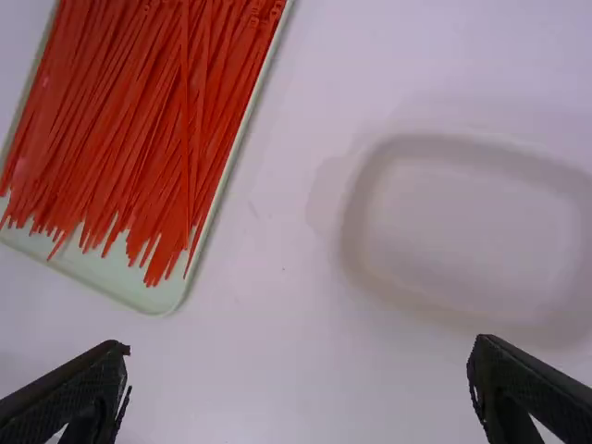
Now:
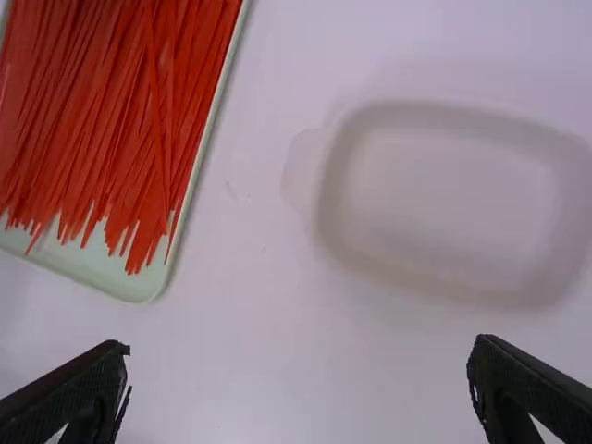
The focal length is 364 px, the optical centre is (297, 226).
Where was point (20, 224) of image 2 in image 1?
[44, 230]
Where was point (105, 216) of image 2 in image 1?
[128, 228]
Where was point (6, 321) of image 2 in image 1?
[23, 324]
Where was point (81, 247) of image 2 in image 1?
[102, 256]
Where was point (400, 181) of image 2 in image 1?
[422, 212]
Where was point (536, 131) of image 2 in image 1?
[559, 171]
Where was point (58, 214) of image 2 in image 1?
[82, 222]
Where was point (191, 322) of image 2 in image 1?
[205, 337]
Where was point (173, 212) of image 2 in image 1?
[195, 227]
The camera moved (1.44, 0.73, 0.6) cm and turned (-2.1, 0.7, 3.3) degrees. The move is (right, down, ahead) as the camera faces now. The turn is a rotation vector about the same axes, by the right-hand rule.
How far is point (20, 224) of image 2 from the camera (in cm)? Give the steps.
Same point in image 1: (44, 230)
Lens distortion: small
Without the rotation = (44, 230) rotated by (2.1, -0.7, -3.3) degrees = (38, 231)
Disparity in x = 38 − 20 = 18 px
Pixels from centre = 38 − 297 = -259 px
Depth = (focal length × move right − pixels from centre × move ahead) ÷ disparity = (364 × 1.44 − (-259) × 0.6) ÷ 18 = (524.16 − (-155.4)) ÷ 18 = 679.56 ÷ 18 = 37.8 cm
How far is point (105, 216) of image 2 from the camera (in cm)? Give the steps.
Same point in image 1: (128, 228)
Lens distortion: small
Without the rotation = (128, 228) rotated by (2.1, -0.7, -3.3) degrees = (123, 225)
Disparity in x = 123 − 105 = 18 px
Pixels from centre = 123 − 297 = -174 px
Depth = (focal length × move right − pixels from centre × move ahead) ÷ disparity = (364 × 1.44 − (-174) × 0.6) ÷ 18 = (524.16 − (-104.4)) ÷ 18 = 628.56 ÷ 18 = 34.9 cm
